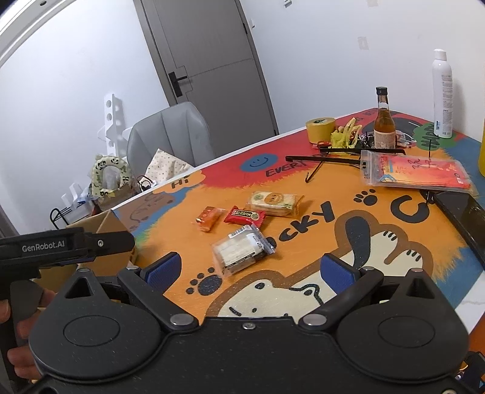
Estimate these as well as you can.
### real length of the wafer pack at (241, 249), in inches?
3.0

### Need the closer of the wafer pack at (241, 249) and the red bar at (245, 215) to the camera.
wafer pack

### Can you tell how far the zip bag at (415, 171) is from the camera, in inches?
12.6

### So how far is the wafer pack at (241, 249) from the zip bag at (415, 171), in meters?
0.325

